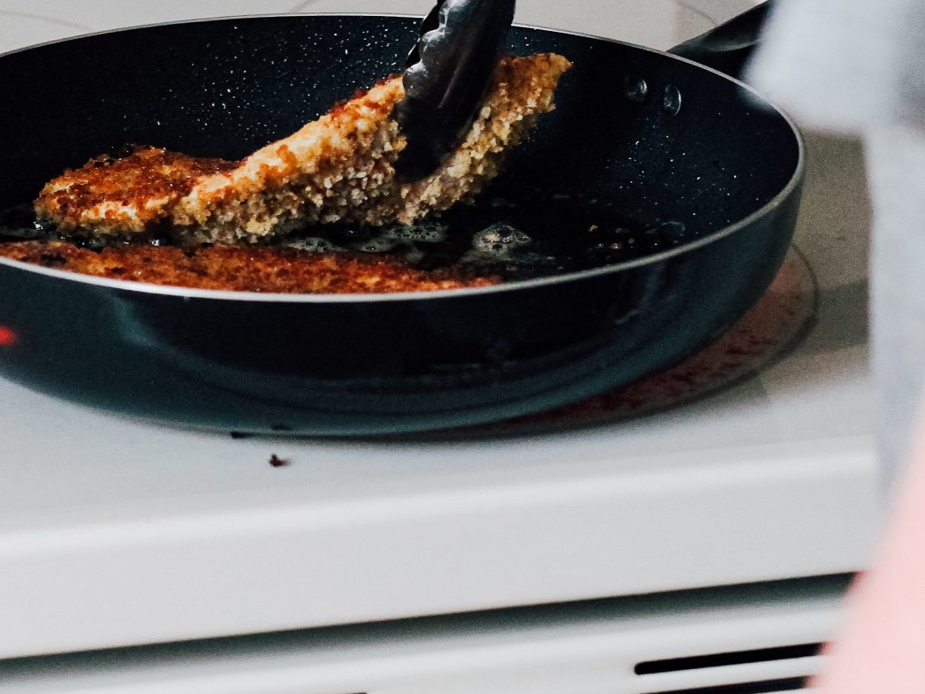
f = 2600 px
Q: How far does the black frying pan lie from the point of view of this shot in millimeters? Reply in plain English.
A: 741 millimetres.
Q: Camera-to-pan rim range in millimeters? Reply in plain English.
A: Estimated at 734 millimetres.
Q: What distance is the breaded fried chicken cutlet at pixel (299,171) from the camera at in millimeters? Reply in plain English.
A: It's 895 millimetres away.
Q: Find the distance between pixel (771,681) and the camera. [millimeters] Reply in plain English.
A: The camera is 801 millimetres from pixel (771,681).
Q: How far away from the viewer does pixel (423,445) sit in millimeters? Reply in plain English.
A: Somewhere near 785 millimetres.
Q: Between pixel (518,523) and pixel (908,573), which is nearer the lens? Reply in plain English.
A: It's pixel (908,573).
